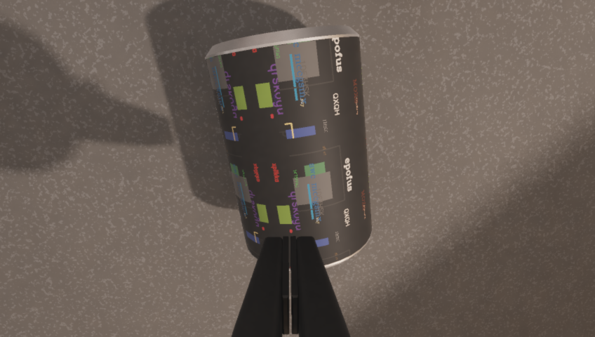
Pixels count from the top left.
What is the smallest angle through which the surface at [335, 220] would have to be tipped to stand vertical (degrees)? 74
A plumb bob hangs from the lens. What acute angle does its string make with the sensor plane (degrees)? 71
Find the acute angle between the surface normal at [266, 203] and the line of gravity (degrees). 31
